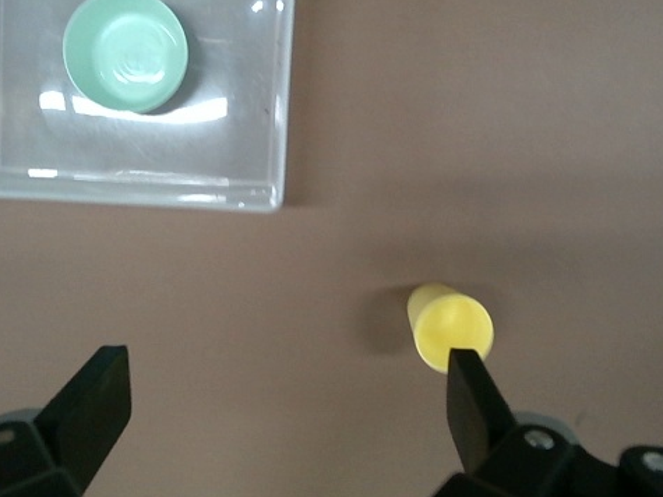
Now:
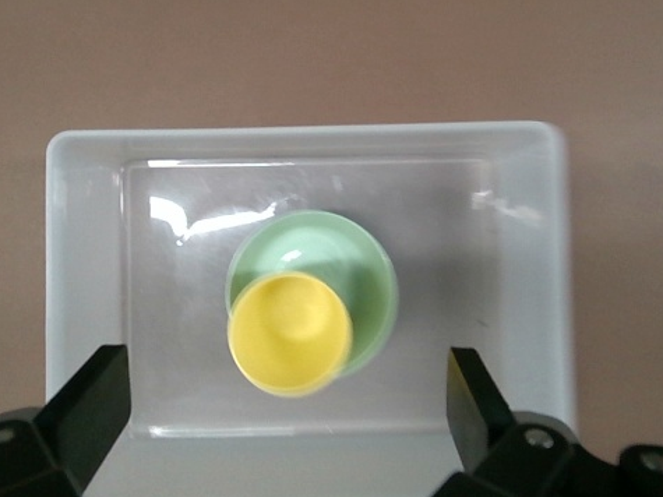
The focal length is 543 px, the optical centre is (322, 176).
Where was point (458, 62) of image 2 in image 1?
out of view
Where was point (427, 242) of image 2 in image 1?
[231, 47]
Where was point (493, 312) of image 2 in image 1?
[276, 103]
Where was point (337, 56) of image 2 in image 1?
out of view
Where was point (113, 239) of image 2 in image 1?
out of view
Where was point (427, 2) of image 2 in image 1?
out of view
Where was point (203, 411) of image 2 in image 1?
[55, 160]
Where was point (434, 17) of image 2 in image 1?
out of view
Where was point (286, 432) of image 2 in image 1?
[117, 179]
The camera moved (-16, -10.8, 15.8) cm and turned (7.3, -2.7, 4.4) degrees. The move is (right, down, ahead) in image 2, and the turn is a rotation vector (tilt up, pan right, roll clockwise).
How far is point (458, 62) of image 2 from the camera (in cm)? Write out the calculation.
In image 1: out of view, so can't triangulate
Depth: about 43.8 cm
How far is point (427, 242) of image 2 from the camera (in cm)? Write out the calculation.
In image 1: (231, 47)
Lens distortion: small
With the camera's turn undone = (231, 47) rotated by (-7.3, 2.7, -4.4) degrees = (252, 125)
Shift in x = 252 - 427 = -175 px
Pixels from centre = 252 - 322 = -70 px
Depth = (focal length * move right - pixels from centre * move ahead) / shift = (543 * (-16) - (-70) * 15.8) / (-175) = (-8688 - (-1106)) / (-175) = -7582 / (-175) = 43.3 cm
